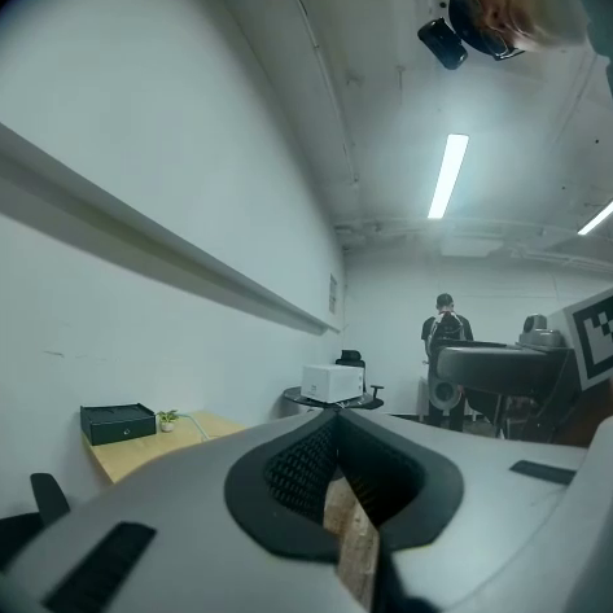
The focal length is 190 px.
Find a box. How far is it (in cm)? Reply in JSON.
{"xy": [323, 382], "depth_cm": 134.2}
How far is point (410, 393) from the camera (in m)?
2.96
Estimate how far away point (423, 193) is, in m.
2.18
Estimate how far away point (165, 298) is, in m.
0.70
